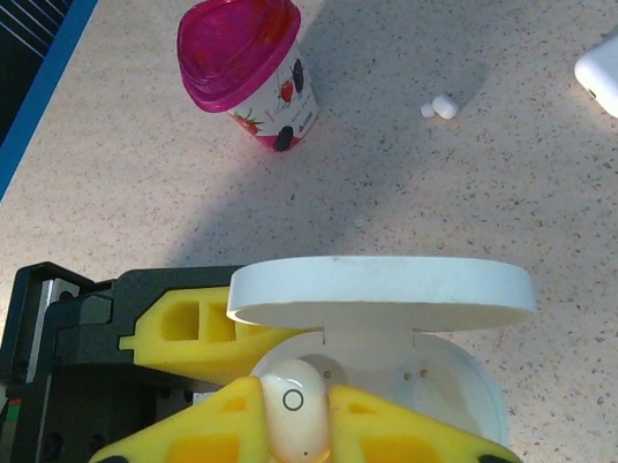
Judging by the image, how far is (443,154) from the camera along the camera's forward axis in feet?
1.126

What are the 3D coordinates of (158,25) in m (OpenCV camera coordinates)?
(-0.183, -0.251, 0.546)

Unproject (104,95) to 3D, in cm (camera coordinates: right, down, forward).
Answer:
(-24.6, -16.4, 53.6)

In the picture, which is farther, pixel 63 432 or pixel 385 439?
pixel 63 432

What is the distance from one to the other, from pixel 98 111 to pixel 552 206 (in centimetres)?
48.6

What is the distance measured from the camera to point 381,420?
0.241 ft

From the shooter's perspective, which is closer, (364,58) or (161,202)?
(364,58)

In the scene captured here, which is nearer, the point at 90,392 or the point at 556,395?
the point at 90,392

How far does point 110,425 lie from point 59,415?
0.016m

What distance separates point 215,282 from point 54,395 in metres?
0.048

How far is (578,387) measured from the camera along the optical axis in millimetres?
258

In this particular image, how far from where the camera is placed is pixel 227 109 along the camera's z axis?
33.1 cm

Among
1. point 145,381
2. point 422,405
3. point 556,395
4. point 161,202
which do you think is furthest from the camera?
point 161,202

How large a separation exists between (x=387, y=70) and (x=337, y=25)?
8.2cm

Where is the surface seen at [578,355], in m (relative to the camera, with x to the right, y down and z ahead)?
(0.157, 0.072, 0.264)

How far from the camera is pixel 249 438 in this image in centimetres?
6.8

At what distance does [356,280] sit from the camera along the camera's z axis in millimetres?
74

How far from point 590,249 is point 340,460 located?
0.279 m

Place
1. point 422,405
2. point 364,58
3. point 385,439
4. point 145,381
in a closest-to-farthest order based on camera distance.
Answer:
1. point 385,439
2. point 422,405
3. point 145,381
4. point 364,58

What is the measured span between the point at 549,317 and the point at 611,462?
0.081 metres

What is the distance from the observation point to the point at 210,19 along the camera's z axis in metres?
0.332

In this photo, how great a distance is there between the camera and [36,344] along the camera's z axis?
11.6 cm

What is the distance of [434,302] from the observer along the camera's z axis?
0.241ft
